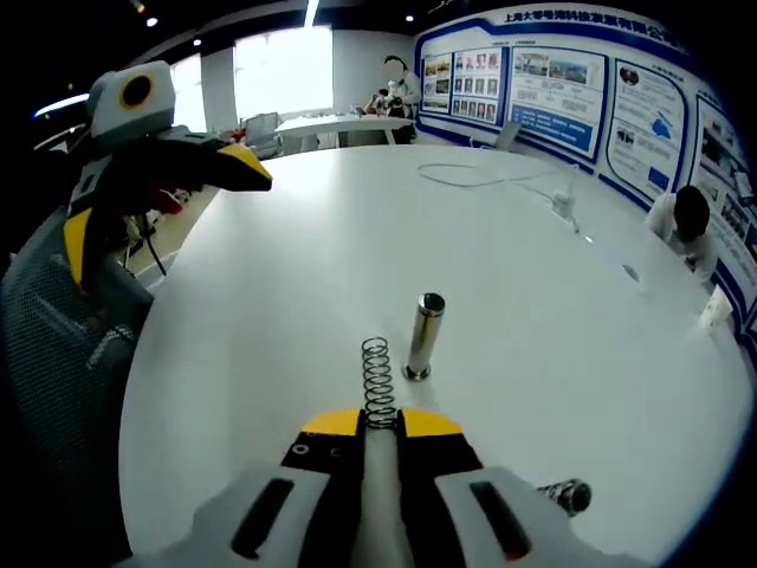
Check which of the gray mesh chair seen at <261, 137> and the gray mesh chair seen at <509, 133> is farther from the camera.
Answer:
the gray mesh chair seen at <261, 137>
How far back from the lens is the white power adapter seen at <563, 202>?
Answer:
~314 mm
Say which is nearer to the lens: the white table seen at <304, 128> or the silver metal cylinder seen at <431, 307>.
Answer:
the silver metal cylinder
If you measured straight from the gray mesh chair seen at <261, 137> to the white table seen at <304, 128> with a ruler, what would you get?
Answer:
~1429 mm
